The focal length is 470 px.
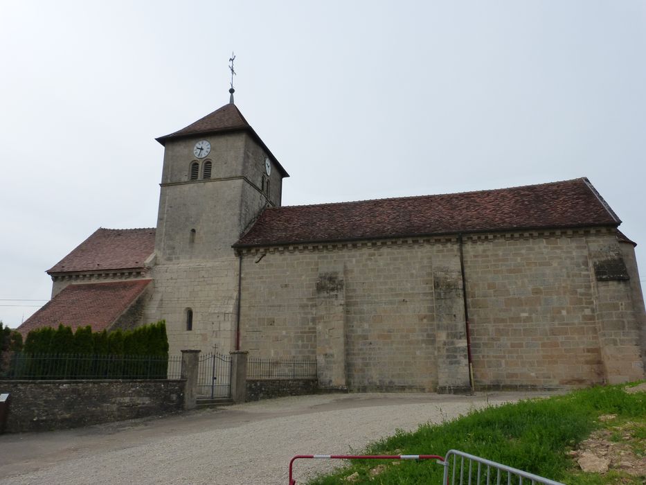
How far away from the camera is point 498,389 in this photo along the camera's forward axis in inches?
701

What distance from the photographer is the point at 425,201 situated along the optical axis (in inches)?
904

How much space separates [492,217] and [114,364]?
15.5m

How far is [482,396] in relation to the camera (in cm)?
1641

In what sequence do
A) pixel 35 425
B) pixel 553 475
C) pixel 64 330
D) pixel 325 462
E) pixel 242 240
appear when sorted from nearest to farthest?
pixel 553 475 → pixel 325 462 → pixel 35 425 → pixel 64 330 → pixel 242 240

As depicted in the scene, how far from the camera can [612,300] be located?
17.3 m

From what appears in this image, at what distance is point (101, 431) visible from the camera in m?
12.5

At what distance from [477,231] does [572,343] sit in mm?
5453

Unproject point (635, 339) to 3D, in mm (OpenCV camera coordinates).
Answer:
(11068, 3440, 16797)

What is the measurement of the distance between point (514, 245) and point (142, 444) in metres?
15.2

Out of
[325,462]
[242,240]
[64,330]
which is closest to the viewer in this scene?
[325,462]

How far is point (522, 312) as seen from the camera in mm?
18500

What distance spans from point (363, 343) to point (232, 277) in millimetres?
6721

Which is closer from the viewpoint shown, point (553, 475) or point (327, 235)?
point (553, 475)

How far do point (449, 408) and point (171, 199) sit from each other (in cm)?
1751

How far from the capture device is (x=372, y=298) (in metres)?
20.2

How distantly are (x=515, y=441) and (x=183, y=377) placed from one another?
11575mm

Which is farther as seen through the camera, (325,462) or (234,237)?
(234,237)

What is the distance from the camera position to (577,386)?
56.7ft

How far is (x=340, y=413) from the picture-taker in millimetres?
12477

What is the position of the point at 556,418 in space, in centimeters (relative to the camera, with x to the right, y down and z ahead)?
(353, 266, 718)

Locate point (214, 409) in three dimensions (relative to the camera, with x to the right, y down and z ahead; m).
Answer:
(-3.50, 5.42, 15.40)

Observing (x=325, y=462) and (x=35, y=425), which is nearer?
(x=325, y=462)
